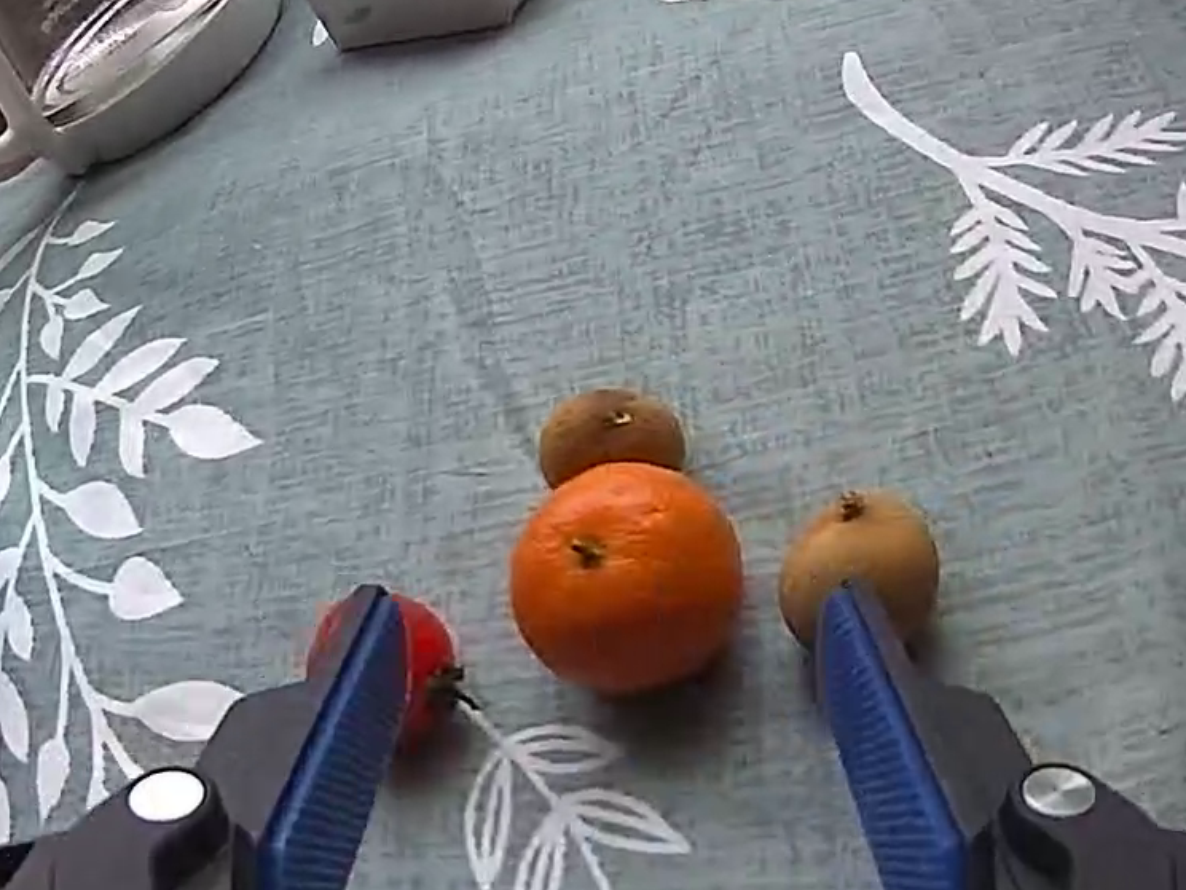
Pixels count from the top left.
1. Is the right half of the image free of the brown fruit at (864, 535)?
no
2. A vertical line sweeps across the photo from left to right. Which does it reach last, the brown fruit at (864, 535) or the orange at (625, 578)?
the brown fruit
